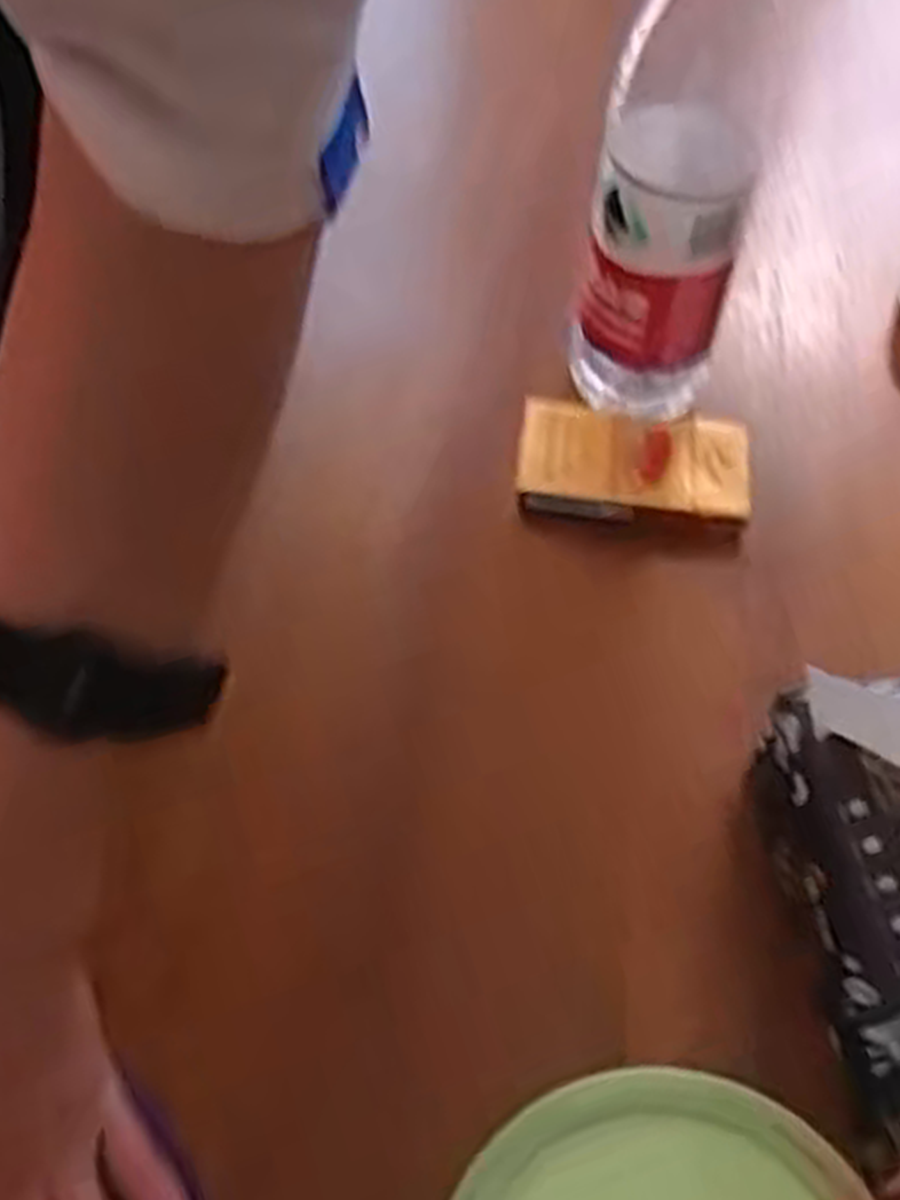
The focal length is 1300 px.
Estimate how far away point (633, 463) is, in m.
0.556
